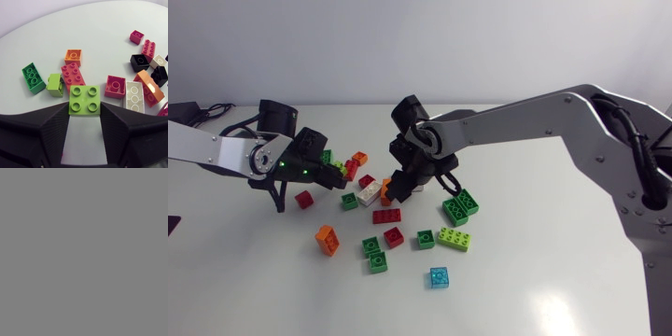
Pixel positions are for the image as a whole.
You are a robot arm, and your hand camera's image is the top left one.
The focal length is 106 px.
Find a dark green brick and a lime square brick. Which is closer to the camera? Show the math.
Dark green brick: at (33, 79), depth ≈ 19.0 cm
Lime square brick: at (84, 99), depth ≈ 10.6 cm
Compare the depths: 10.6 < 19.0
Closer to the camera: lime square brick
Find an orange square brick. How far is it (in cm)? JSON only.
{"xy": [73, 56], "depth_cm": 22.1}
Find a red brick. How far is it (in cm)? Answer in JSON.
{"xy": [73, 75], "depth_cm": 18.8}
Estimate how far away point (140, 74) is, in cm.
16.4
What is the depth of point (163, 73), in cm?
16.1
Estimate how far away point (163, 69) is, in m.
0.166
